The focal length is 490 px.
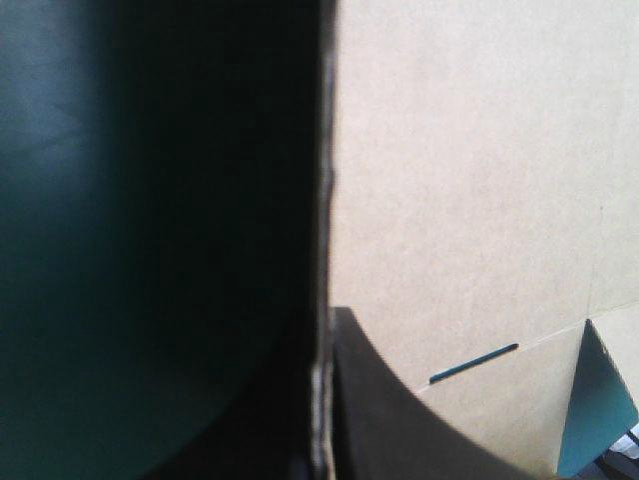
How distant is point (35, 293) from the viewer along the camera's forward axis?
0.392 feet

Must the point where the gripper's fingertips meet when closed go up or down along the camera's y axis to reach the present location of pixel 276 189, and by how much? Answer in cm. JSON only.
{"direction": "up", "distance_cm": 3.9}

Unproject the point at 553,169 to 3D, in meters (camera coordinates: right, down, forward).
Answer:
(0.108, -0.021, 0.225)

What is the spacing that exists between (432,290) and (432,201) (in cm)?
3.8

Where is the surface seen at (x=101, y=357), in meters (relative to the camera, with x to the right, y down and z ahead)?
(-0.056, 0.037, 0.131)

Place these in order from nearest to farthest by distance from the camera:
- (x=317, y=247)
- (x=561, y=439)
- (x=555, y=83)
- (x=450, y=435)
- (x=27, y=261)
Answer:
(x=450, y=435)
(x=27, y=261)
(x=317, y=247)
(x=555, y=83)
(x=561, y=439)

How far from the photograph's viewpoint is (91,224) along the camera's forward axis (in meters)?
0.12

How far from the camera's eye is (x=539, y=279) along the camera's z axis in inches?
9.44

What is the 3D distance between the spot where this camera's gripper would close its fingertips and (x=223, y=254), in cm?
4.2

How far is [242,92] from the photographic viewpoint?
0.445ft

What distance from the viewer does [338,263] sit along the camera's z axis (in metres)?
0.17

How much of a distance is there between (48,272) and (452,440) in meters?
0.10

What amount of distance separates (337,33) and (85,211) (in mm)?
86

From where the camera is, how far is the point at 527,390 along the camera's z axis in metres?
0.26

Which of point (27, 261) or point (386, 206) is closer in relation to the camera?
point (27, 261)

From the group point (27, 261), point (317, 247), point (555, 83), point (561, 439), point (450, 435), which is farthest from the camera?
point (561, 439)

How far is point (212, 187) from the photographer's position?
0.14 meters

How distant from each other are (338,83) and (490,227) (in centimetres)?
9.9

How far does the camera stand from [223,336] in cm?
15.0

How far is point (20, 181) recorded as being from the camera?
0.11 metres

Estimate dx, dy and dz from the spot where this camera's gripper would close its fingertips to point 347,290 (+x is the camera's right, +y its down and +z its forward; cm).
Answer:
(1.0, -0.5, 5.4)

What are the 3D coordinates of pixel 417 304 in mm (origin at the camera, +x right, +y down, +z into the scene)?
(41, 35, 197)

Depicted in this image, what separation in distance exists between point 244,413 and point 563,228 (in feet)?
0.70

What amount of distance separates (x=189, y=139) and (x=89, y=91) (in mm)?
26

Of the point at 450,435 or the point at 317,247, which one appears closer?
the point at 450,435

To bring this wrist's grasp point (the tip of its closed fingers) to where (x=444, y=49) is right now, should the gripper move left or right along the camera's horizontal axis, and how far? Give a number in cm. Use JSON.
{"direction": "right", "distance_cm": 4.4}

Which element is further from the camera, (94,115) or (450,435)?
(94,115)
